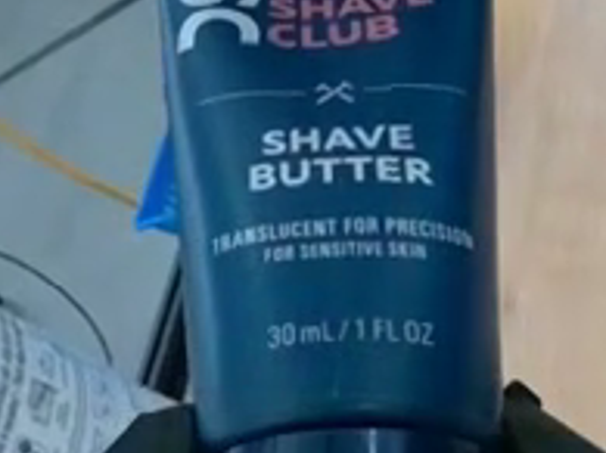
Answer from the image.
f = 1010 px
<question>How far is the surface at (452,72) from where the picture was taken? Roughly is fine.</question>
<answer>10 centimeters</answer>
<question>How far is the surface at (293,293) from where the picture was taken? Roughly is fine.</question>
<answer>9 centimeters</answer>
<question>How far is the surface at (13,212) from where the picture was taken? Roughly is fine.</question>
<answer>337 centimeters</answer>
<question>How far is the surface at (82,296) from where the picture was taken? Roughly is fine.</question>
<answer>268 centimeters</answer>
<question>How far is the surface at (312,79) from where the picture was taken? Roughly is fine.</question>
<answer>10 centimeters</answer>
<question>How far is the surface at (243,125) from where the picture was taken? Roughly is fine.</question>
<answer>10 centimeters</answer>
